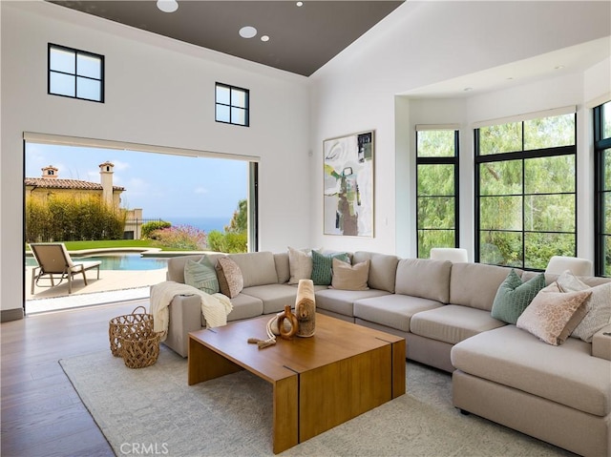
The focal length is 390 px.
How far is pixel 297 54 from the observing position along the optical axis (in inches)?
243

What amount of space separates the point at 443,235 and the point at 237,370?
13.6 feet

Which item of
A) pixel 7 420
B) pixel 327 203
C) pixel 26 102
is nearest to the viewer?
pixel 7 420

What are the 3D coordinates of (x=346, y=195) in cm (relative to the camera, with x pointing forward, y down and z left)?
(654, -56, -68)

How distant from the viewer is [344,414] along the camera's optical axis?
237cm

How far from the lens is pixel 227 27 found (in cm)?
520

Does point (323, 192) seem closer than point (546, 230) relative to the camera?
No

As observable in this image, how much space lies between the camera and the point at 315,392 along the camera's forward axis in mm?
2227

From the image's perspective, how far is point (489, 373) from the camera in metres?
2.30

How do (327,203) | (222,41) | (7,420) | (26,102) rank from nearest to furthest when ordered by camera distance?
(7,420), (26,102), (222,41), (327,203)

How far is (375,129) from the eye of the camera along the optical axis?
5.99 metres

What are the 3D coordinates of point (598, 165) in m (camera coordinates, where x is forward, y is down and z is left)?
(4.71, -0.76, -3.54)

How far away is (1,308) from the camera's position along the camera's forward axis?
4531 millimetres

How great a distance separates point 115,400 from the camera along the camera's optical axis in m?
2.63

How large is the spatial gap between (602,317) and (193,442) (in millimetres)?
2548

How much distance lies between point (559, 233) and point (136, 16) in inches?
240

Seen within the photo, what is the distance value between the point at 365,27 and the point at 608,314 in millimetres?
4746

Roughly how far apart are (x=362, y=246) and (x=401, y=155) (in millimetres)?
1536

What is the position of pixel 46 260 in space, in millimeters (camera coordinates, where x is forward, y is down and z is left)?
(5625, 469, 3744)

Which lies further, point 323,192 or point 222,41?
point 323,192

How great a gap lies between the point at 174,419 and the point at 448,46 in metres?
5.05

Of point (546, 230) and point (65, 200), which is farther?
point (65, 200)

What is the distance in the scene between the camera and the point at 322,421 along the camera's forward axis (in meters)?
2.26
